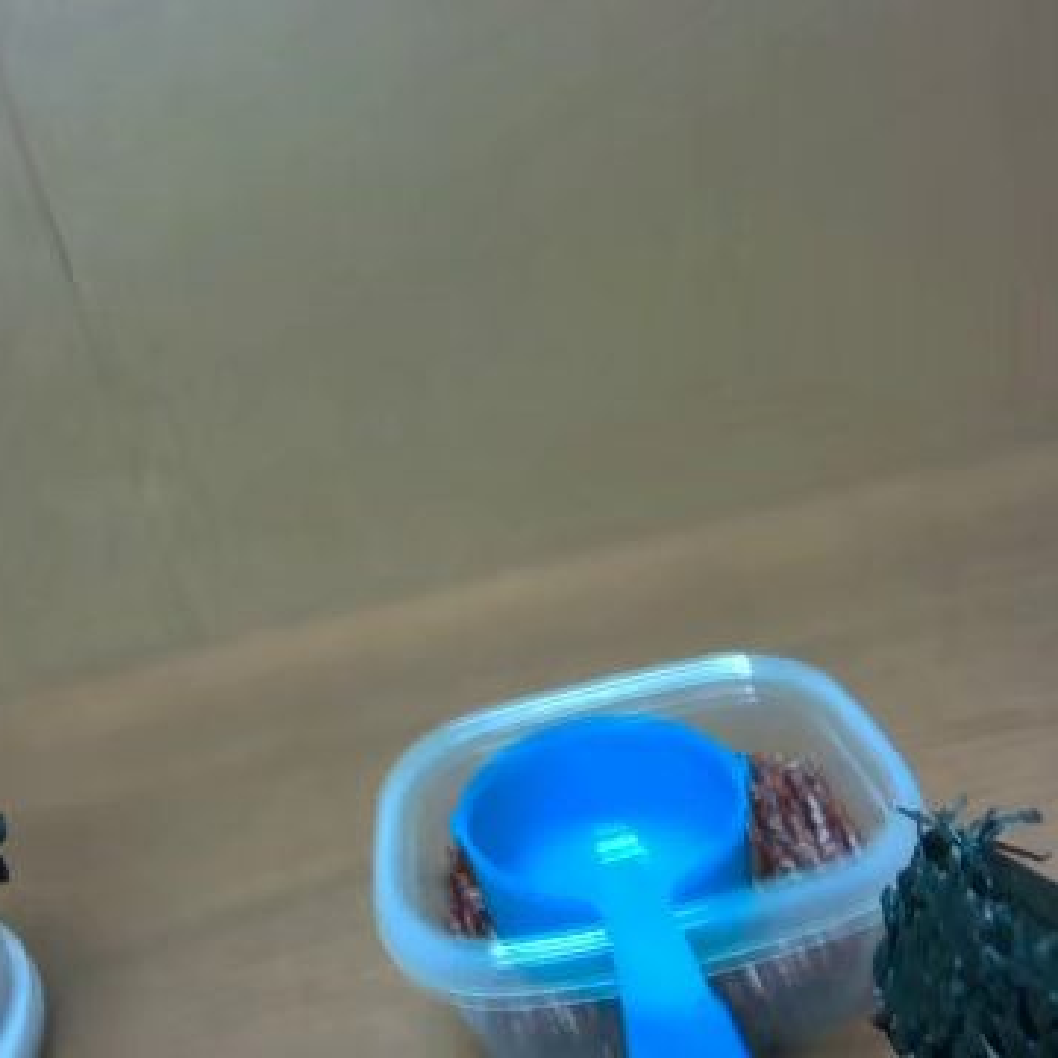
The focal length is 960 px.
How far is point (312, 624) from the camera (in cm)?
63.2
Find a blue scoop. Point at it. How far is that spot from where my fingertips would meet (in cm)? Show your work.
Where the fingertips would meet: at (439, 874), depth ≈ 9.5 cm
Blue scoop: at (603, 812), depth ≈ 33.0 cm
Ahead = object depth - fingertip depth = 33.0 - 9.5 = 23.5 cm
Right of the fingertips ≈ 5.7 cm
Down from the fingertips ≈ 6.5 cm
Distance = √(ahead² + right² + down²) = √(23.5² + 5.7² + 6.5²) = 25.0 cm
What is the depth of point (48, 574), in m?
0.63
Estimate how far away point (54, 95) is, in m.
0.53
